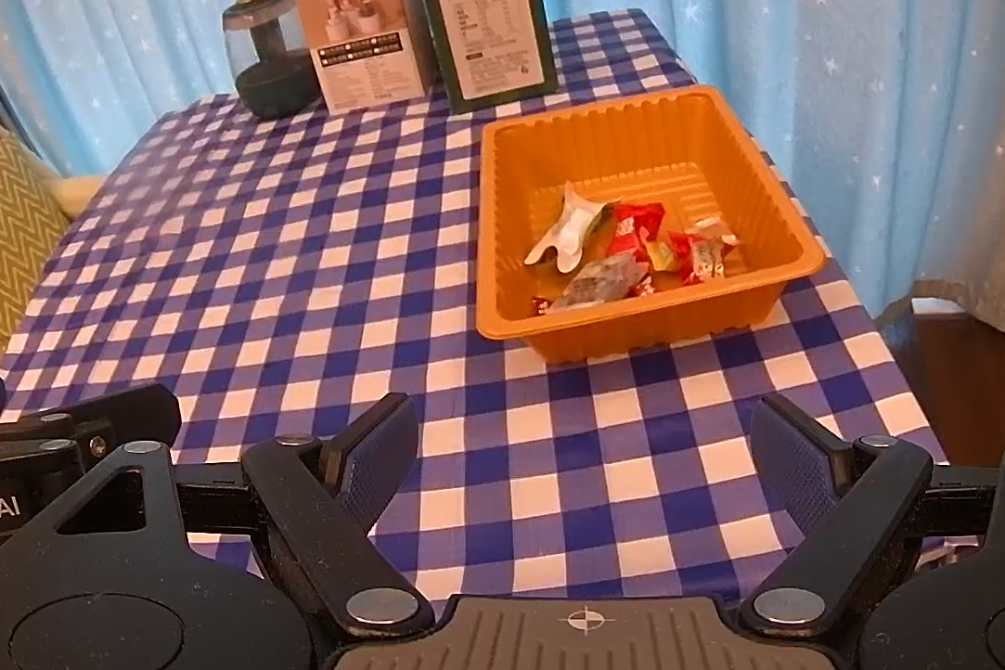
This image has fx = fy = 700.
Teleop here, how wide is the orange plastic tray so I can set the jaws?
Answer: About 8.5 inches
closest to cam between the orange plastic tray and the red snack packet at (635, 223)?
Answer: The red snack packet
